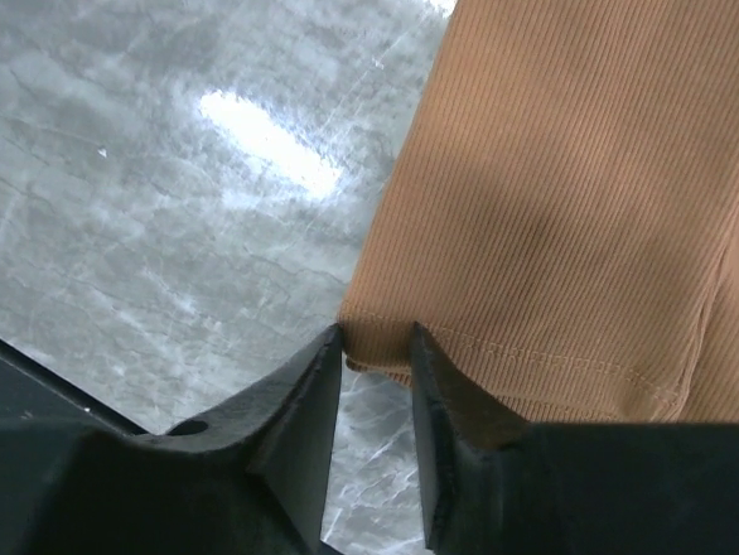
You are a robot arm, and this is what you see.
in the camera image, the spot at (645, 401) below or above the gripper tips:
below
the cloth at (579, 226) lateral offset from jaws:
5.6 cm right
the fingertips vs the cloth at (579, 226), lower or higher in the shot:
lower
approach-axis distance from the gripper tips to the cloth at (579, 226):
1.6 cm
